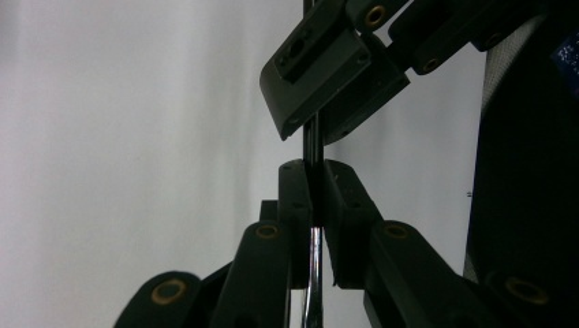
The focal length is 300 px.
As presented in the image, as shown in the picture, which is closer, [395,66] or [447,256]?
[395,66]

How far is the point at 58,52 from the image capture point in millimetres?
166

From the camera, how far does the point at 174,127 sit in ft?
0.559

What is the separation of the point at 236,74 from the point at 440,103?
4.76 inches

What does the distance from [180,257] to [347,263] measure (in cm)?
13.0

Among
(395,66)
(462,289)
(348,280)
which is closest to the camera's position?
(462,289)

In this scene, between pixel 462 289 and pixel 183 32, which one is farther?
pixel 183 32

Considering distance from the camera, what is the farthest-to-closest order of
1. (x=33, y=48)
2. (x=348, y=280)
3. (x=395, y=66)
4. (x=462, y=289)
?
1. (x=33, y=48)
2. (x=395, y=66)
3. (x=348, y=280)
4. (x=462, y=289)

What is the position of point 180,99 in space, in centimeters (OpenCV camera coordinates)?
(-6.2, -3.7, 17.0)

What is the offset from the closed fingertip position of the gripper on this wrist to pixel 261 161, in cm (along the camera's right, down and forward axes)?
(-2.6, -0.9, 6.0)

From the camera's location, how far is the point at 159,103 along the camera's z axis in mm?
169

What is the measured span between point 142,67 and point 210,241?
0.107m

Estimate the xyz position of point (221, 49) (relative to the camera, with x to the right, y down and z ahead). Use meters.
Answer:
(-0.039, -0.065, 0.169)

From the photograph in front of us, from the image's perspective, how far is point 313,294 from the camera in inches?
3.79

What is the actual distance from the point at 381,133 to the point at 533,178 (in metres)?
0.097

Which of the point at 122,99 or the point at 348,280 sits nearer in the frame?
the point at 348,280

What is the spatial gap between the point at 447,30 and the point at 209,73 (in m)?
0.122

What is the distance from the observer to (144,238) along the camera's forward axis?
0.173 meters

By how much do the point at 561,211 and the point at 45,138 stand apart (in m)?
0.307

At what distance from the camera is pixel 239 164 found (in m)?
0.173

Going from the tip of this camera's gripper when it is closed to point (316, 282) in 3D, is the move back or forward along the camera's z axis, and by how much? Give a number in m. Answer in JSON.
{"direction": "back", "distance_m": 0.017}

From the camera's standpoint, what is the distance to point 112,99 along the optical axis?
0.552 feet

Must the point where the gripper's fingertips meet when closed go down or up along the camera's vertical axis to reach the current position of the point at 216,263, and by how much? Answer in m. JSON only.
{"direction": "down", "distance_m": 0.051}

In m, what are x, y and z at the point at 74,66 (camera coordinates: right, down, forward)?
(-0.122, -0.056, 0.167)

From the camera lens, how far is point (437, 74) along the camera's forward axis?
174 mm

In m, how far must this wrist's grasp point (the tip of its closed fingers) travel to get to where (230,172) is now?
0.074

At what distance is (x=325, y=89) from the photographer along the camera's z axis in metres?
0.096
